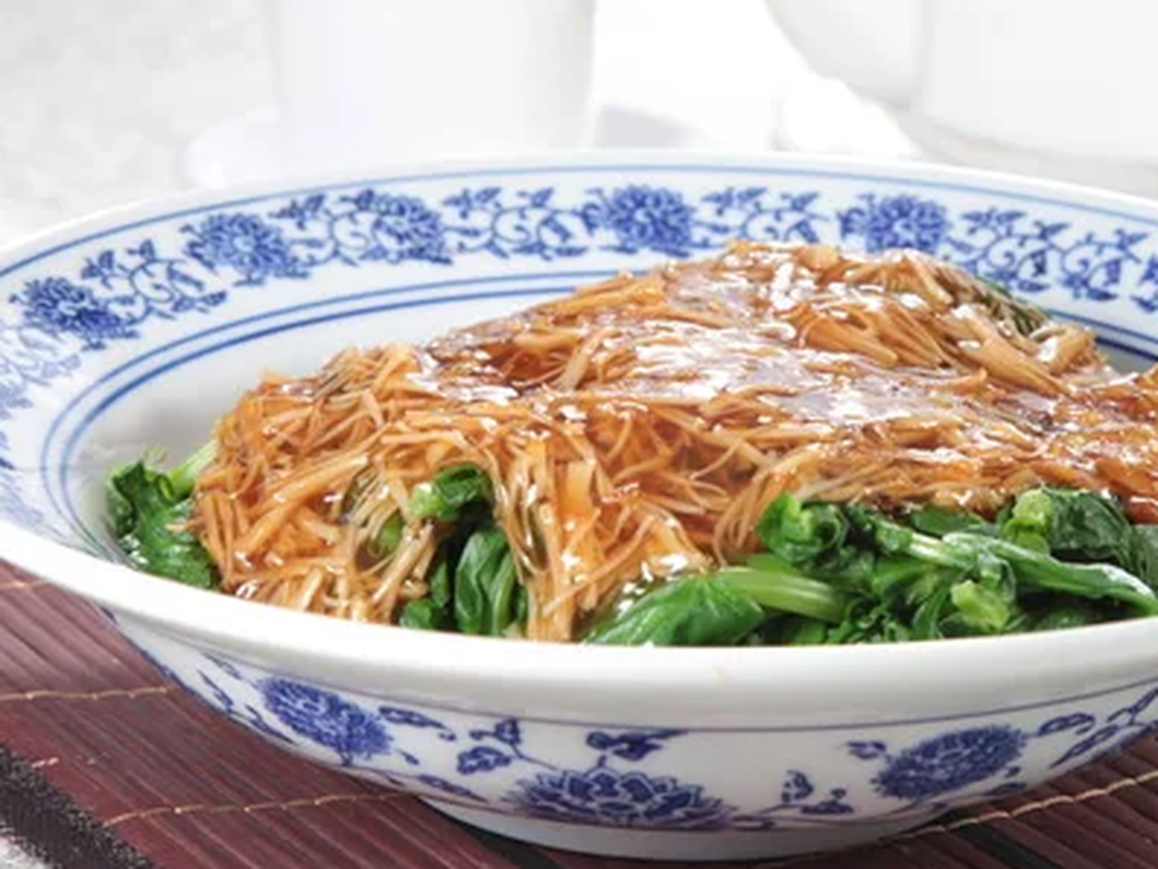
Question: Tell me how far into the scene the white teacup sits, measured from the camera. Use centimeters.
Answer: 87.8 cm

